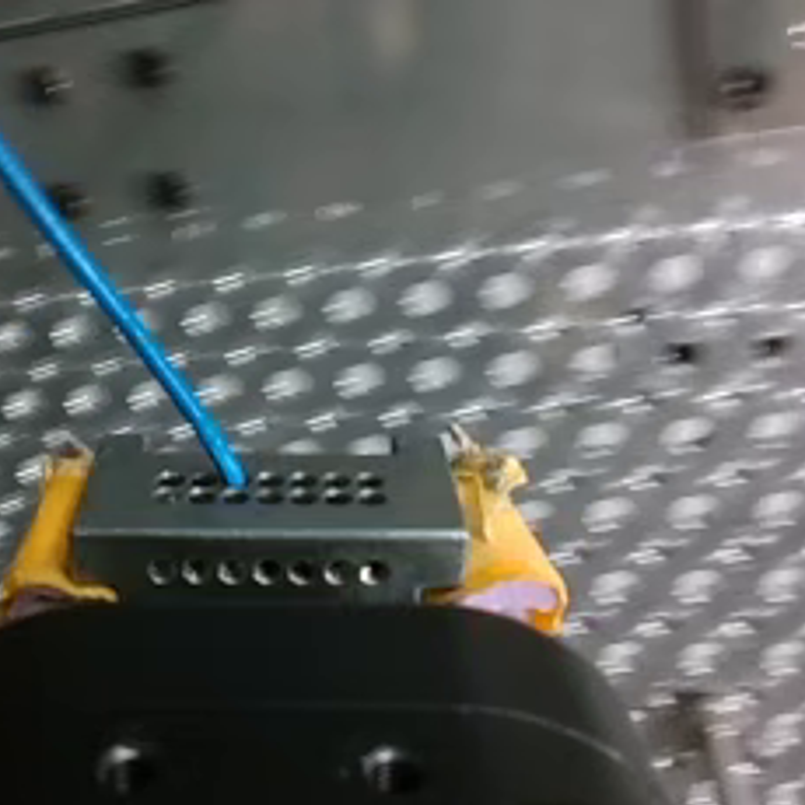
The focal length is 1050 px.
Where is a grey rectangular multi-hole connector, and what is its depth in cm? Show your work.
Position in the image: (337, 530)
Edges: (78, 519), (460, 519)
Size in pixels = 460 − 78 = 382 px
Physical size ≈ 4.1 cm
Distance = focal length × physical size / size in pixels = 1050 × 4.1 / 382 = 11.3 cm
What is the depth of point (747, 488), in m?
0.28
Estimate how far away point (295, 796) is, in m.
0.07
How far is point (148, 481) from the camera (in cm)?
12.0
